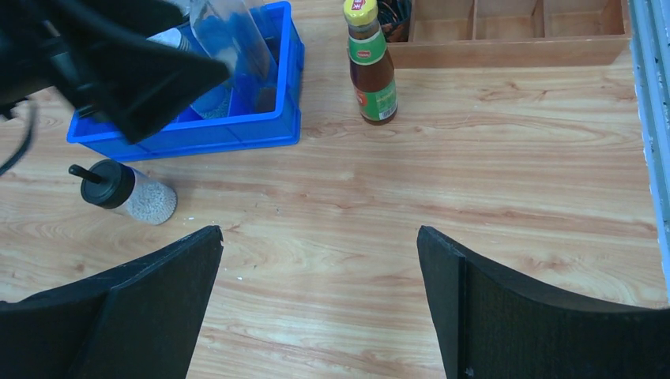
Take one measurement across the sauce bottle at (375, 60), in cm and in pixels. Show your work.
Actual span ≈ 4.8 cm
Edge pixels: (350, 63), (391, 59)
Span in pixels = √((391 − 350)² + (63 − 59)²) = 41 px
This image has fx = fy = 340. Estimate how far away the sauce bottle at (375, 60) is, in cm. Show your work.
Depth = focal length × actual span ÷ span in pixels = 340 × 4.8 ÷ 41 = 39.8 cm
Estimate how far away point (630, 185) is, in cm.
38.5
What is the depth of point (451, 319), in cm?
10.7
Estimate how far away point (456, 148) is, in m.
0.448
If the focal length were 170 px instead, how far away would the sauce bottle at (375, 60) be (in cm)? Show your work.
Depth = focal length × actual span ÷ span in pixels = 170 × 4.8 ÷ 41 = 19.9 cm
